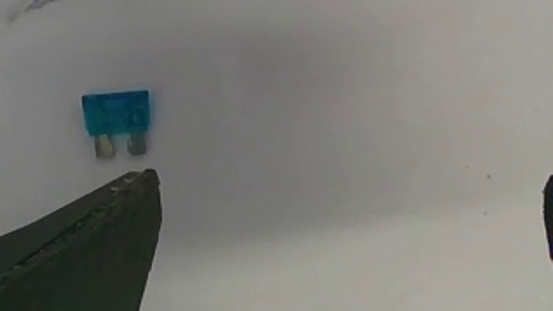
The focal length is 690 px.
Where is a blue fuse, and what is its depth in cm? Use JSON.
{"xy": [112, 114], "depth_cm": 19.9}
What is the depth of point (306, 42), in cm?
22.0
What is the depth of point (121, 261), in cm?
12.9
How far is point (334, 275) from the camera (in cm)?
21.1
